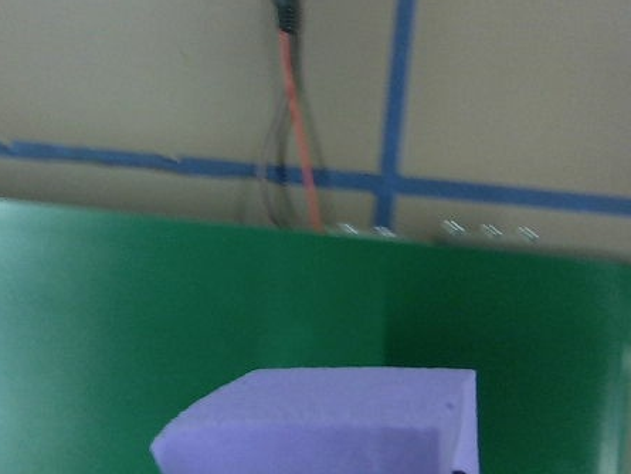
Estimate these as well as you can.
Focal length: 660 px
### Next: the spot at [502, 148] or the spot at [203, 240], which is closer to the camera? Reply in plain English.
The spot at [203, 240] is nearer.

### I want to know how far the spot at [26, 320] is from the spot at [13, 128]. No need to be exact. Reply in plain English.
Around 13 cm, point to point.

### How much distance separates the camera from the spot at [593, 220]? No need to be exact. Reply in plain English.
Approximately 33 cm.

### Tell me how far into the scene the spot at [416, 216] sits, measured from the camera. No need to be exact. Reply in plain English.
Approximately 33 cm.

